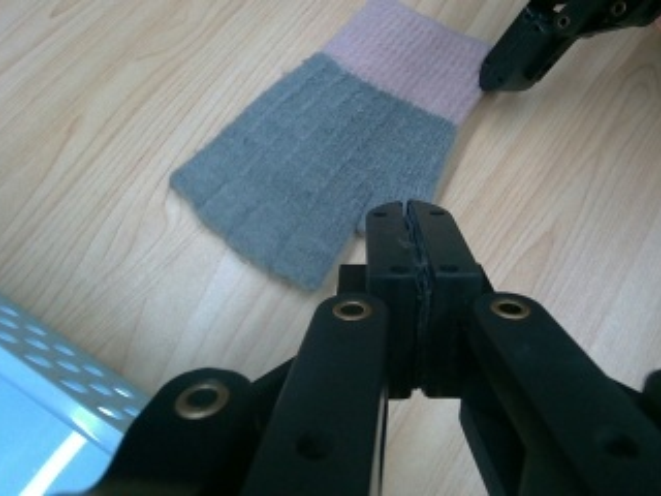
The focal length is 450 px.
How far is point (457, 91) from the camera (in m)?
0.222
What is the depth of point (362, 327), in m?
0.074
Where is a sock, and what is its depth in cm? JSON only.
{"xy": [335, 156], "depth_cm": 21.2}
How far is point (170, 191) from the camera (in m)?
0.217
